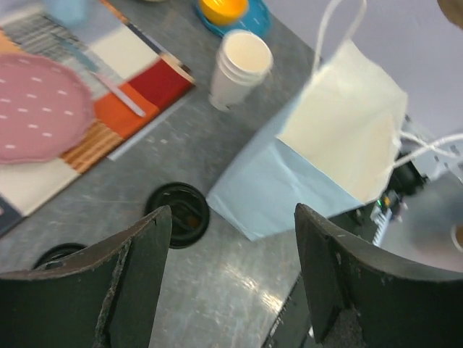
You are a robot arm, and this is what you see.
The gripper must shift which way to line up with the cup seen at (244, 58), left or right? right
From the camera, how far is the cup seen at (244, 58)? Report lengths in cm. 47.9cm
